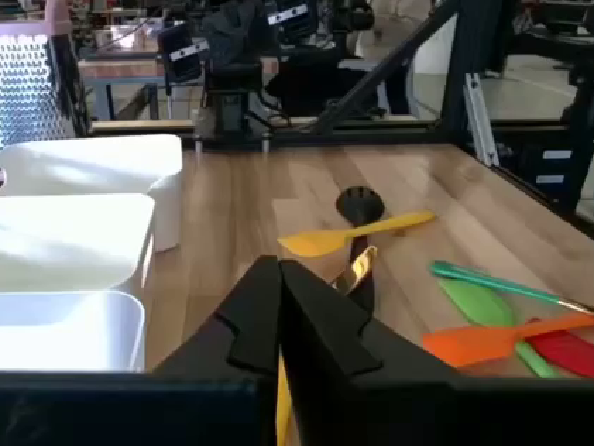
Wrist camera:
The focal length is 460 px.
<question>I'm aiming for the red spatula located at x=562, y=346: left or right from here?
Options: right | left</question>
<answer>right</answer>
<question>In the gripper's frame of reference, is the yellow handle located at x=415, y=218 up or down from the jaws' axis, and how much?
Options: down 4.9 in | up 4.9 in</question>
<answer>down 4.9 in</answer>
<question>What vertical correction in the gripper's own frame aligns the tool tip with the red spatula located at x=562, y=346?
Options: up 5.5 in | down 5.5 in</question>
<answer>down 5.5 in</answer>
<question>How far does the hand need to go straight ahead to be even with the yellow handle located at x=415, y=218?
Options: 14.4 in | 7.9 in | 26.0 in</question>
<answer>14.4 in</answer>
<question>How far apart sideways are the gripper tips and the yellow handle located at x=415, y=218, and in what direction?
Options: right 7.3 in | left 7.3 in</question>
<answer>right 7.3 in</answer>
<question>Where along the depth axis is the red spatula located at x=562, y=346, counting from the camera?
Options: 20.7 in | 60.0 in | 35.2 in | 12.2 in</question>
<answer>12.2 in</answer>
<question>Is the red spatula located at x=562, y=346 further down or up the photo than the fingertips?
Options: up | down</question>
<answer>down</answer>
